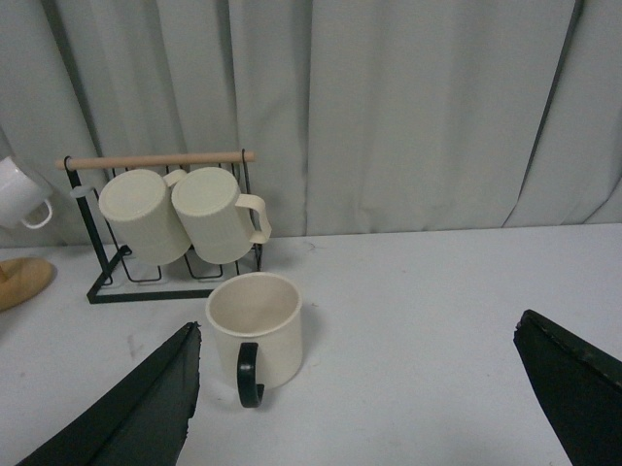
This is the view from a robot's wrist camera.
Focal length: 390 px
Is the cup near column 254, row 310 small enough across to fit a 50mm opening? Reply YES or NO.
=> NO
